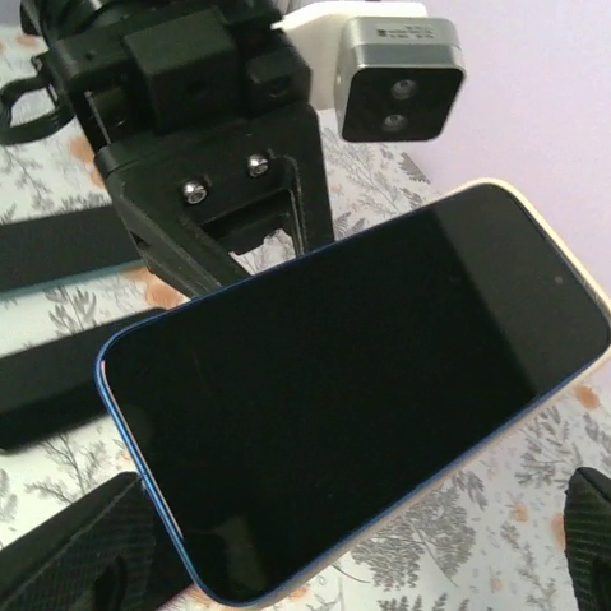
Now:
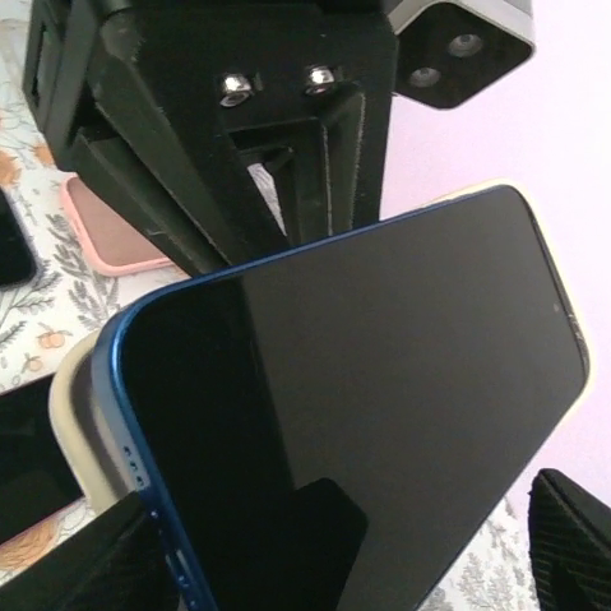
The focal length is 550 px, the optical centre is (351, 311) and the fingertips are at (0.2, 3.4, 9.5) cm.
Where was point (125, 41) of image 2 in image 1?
[116, 187]
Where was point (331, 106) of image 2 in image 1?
[281, 177]
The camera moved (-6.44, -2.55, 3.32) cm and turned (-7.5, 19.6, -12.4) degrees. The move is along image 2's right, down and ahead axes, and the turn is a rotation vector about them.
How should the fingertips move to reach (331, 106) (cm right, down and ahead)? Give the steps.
Match in image 1: (281, 177)
Lens distortion: small
Corrected for the turn = (281, 177) rotated by (7.5, -19.6, 12.4) degrees = (111, 43)
Disparity in x = 111 - 331 = -220 px
Pixels from centre = 111 - 351 = -240 px
Depth = (focal length * move right - pixels from centre * move ahead) / disparity = (550 * (-6.44) - (-240) * 3.32) / (-220) = (-3542 - (-796.8)) / (-220) = -2745.2 / (-220) = 12.5 cm
Right of the camera = (x - centre x) * depth / focal length = (331 - 351) * 12.5 / 550 = -0.5 cm
Down from the camera = (y - centre y) * depth / focal length = (106 - 311) * 12.5 / 550 = -4.7 cm
Offset = (right, down, depth) - fingertips = (-0.5, -4.7, 12.5) - (0.2, 3.4, 9.5) = (-0.7, -8.1, 3.0) cm
Between the fingers? no
